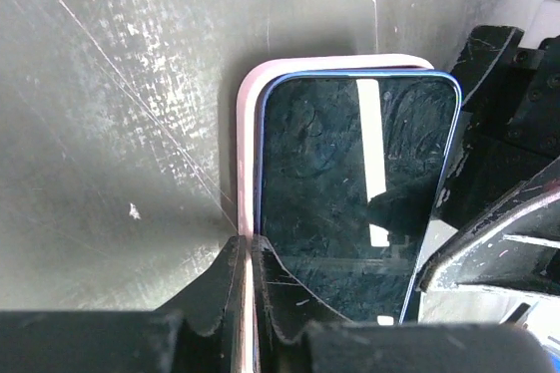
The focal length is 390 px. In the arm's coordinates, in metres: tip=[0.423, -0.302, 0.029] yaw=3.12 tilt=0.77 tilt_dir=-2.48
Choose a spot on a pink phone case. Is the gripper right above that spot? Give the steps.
Pink phone case: pixel (277, 68)
Going straight down, the gripper lands at: (234, 236)
Gap right in the picture ≈ 0.011 m
Gap up in the picture ≈ 0.064 m
Picture right, in the arm's axes = (cos(yaw), sin(yaw)) = (cos(3.12), sin(3.12)) = (-1.000, 0.022)
Picture up, in the arm's axes = (-sin(yaw), cos(yaw)) = (-0.022, -1.000)
Move = gap right * picture right + gap up * picture up = 0.011 * (-1.000, 0.022) + 0.064 * (-0.022, -1.000) = (-0.012, -0.064) m
New position = tip + move = (0.423, -0.302) + (-0.012, -0.064) = (0.411, -0.366) m
Distance to move = sqrt((-0.012)^2 + (-0.064)^2) = 0.065 m
Lined up (within 0.02 m)? 0.065 >= 0.02, so no
